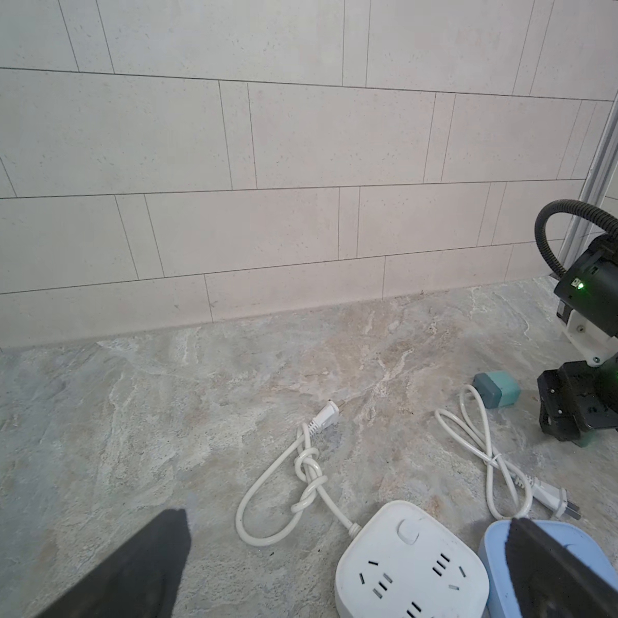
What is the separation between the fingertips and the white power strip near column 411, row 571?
21.1 cm
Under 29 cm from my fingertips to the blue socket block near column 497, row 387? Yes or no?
No
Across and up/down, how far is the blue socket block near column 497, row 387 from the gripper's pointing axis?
Right by 19.5 cm; down by 17.2 cm
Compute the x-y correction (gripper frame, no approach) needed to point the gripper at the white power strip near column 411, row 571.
Right by 5.0 cm; down by 18.2 cm
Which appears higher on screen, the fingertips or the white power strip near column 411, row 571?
The fingertips
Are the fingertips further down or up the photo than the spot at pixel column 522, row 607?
Up
